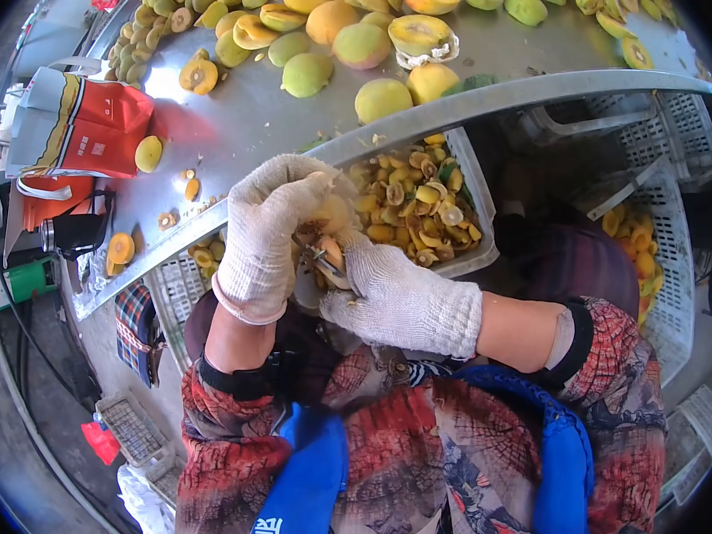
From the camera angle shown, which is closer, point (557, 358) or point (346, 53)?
point (557, 358)

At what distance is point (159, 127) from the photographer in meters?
0.352

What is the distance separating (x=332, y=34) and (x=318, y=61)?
0.046m

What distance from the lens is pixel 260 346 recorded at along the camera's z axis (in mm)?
212

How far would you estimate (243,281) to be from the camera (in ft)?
0.530

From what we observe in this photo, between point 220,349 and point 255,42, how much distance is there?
14.06 inches

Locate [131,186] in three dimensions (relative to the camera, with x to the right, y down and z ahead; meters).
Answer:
(-0.447, -0.161, 0.390)

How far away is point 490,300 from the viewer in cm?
17.2

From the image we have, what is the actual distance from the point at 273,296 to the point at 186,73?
372mm

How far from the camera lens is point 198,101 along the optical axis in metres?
0.323

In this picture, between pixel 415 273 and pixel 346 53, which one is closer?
pixel 415 273

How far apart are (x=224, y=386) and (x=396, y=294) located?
0.162 meters

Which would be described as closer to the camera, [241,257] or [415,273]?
[241,257]

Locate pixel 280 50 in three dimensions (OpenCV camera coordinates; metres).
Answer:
(-0.092, -0.274, 0.255)

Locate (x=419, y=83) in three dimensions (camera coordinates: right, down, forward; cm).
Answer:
(6.5, -18.4, 22.4)

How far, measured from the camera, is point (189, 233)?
290 mm

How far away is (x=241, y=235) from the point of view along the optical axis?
0.153 metres

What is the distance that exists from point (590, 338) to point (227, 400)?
29.8 cm

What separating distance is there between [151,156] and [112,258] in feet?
0.711

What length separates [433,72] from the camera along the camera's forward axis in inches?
8.46

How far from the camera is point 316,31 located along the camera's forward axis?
0.239 m
